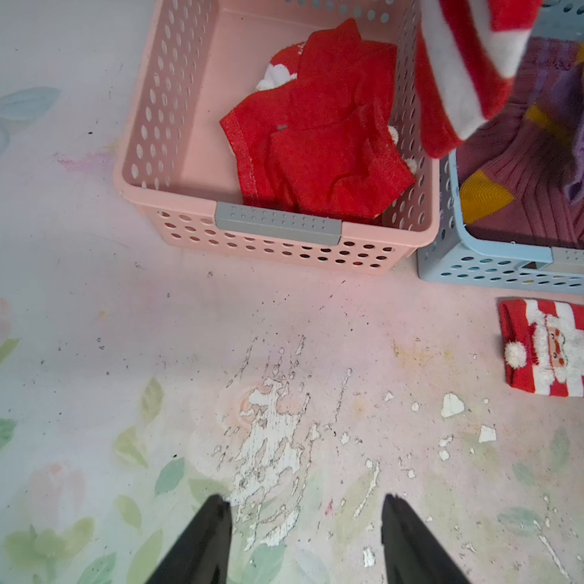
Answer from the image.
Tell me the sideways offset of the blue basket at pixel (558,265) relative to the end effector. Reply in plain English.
17.2 centimeters to the right, approximately.
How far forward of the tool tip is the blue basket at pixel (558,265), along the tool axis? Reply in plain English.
Roughly 15.0 centimeters.
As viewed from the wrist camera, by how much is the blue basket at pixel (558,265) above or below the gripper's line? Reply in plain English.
The blue basket at pixel (558,265) is 1.3 centimeters up.
